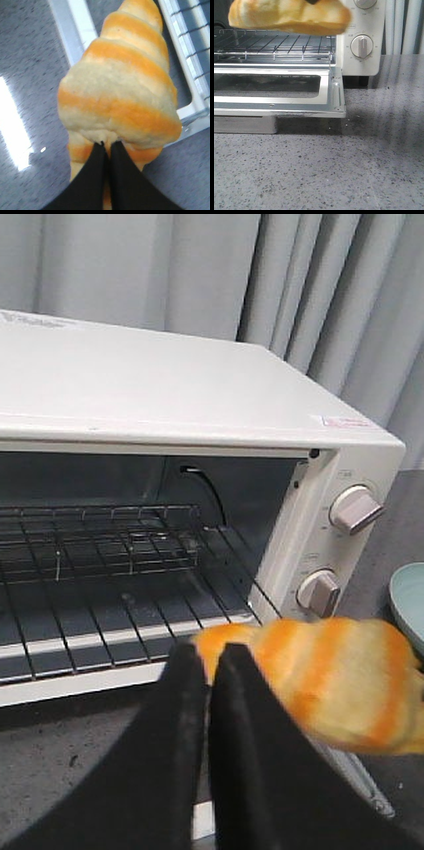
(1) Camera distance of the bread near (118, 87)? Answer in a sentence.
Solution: Judging by eye, the bread near (118, 87) is 0.115 m from the camera.
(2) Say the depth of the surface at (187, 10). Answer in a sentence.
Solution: Measured from the camera, the surface at (187, 10) is 0.275 m away.
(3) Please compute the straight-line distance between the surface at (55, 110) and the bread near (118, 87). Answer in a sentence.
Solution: The surface at (55, 110) and the bread near (118, 87) sit about 0.164 m from each other.
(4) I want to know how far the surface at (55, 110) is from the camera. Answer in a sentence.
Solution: From the lens, the surface at (55, 110) is about 0.263 m away.
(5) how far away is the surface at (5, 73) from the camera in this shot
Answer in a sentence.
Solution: The z-distance from the camera to the surface at (5, 73) is 0.256 m.
